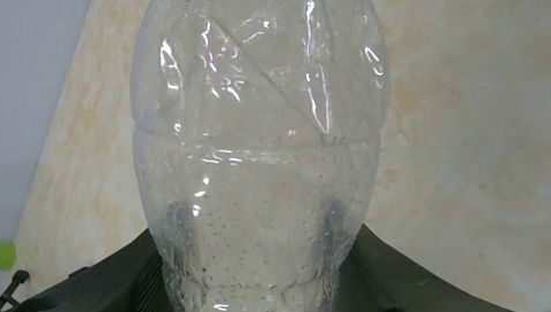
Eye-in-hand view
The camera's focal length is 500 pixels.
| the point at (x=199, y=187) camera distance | 8.4 cm |
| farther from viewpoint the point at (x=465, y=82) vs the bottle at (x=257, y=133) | the point at (x=465, y=82) |
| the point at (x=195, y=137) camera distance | 8.4 cm |
